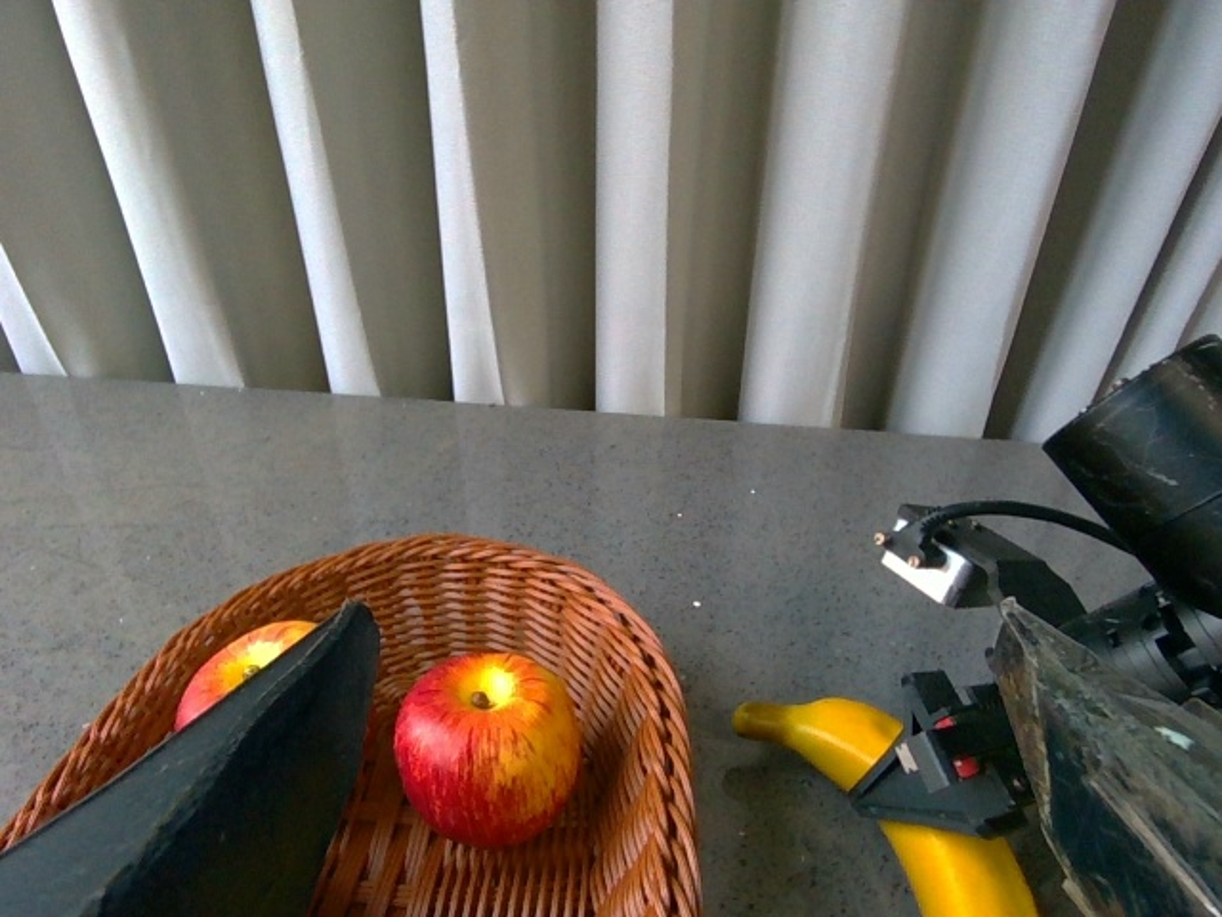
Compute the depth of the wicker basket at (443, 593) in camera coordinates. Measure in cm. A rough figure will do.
40 cm.
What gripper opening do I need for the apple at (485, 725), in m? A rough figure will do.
0.07 m.
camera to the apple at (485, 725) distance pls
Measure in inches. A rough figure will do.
11 in.
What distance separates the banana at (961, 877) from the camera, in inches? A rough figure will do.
11 in.
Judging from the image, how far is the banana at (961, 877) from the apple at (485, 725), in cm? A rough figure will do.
18 cm.
